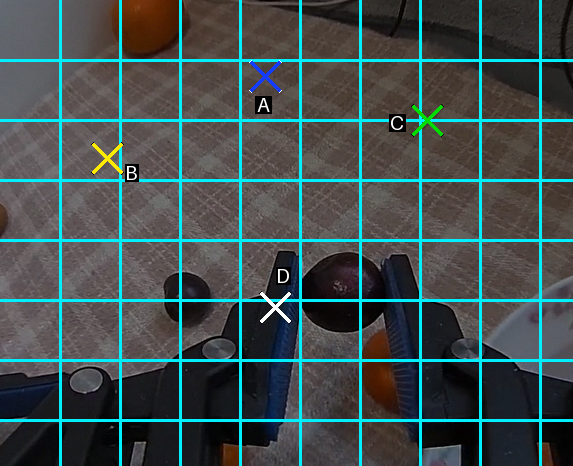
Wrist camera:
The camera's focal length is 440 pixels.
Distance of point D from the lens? around 99 mm
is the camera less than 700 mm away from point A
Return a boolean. true
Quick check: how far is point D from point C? around 195 mm
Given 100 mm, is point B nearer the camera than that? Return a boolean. false
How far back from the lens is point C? around 250 mm
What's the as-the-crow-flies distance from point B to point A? around 128 mm
